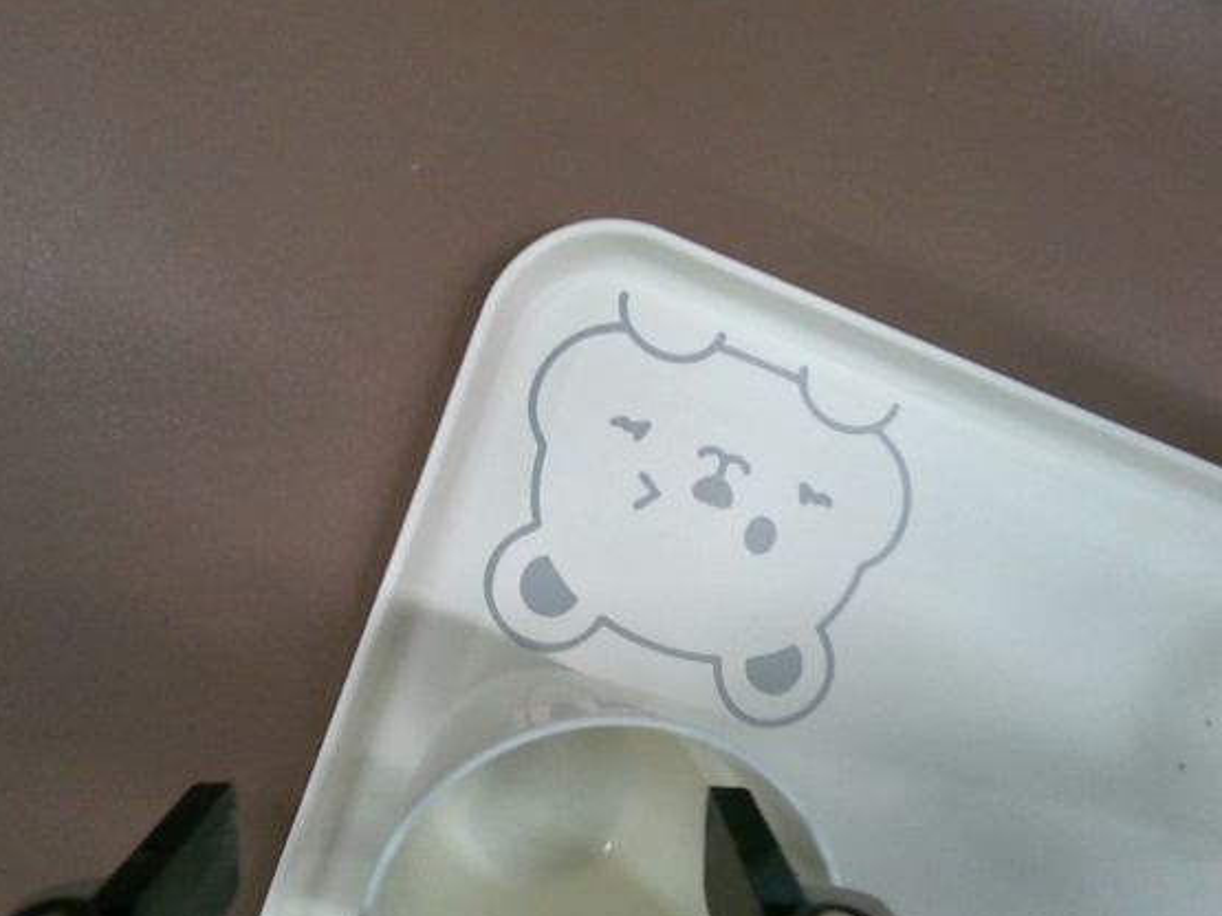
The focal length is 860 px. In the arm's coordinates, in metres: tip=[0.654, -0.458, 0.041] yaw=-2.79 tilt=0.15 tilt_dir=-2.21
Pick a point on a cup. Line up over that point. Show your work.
Cup: at (533, 892)
Spot straight below the gripper: (461, 781)
Offset right in the image: about 0.015 m
Offset up in the image: about -0.025 m
Image right, in the arm's axes = (cos(yaw), sin(yaw)) = (cos(-2.79), sin(-2.79)) = (-0.939, -0.344)
Image up, in the arm's axes = (-sin(yaw), cos(yaw)) = (0.344, -0.939)
Move = offset right * image right + offset up * image up = 0.015 * (-0.939, -0.344) + (-0.025) * (0.344, -0.939) = (-0.023, 0.018) m
Target = tip + move = (0.654, -0.458) + (-0.023, 0.018) = (0.631, -0.440) m
Distance to move = sqrt((-0.023)^2 + 0.018^2) = 0.029 m
Lined up already (within 0.02 m)? 0.029 >= 0.02, so no
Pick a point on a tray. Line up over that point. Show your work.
Tray: at (857, 555)
Spot straight below the gripper: (461, 781)
Offset right in the image: about 0.102 m
Offset up in the image: about 0.050 m
Image right, in the arm's axes = (cos(yaw), sin(yaw)) = (cos(-2.79), sin(-2.79)) = (-0.939, -0.344)
Image up, in the arm's axes = (-sin(yaw), cos(yaw)) = (0.344, -0.939)
Move = offset right * image right + offset up * image up = 0.102 * (-0.939, -0.344) + 0.050 * (0.344, -0.939) = (-0.079, -0.082) m
Target = tip + move = (0.654, -0.458) + (-0.079, -0.082) = (0.575, -0.540) m
Distance to move = sqrt((-0.079)^2 + (-0.082)^2) = 0.114 m
Lined up already (within 0.02 m)? 0.114 >= 0.02, so no
